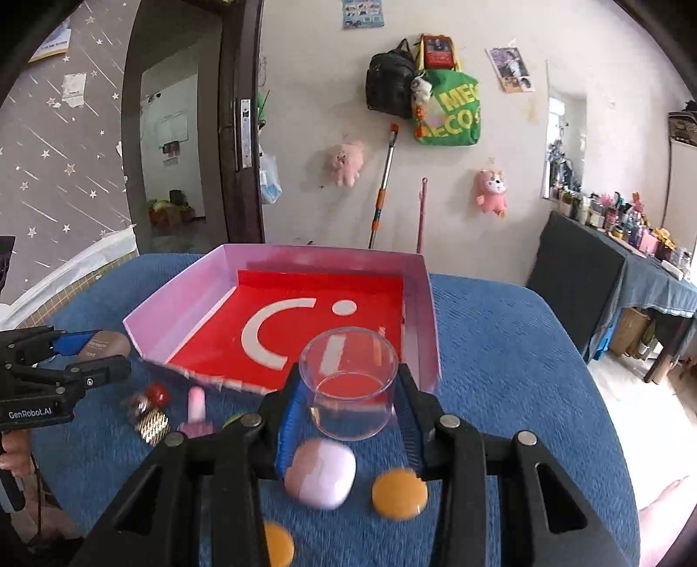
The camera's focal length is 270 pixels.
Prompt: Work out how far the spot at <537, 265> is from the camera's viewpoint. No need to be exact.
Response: about 1.26 metres

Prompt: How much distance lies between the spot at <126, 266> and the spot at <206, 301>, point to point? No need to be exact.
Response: about 0.41 metres

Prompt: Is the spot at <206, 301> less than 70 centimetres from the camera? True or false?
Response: true

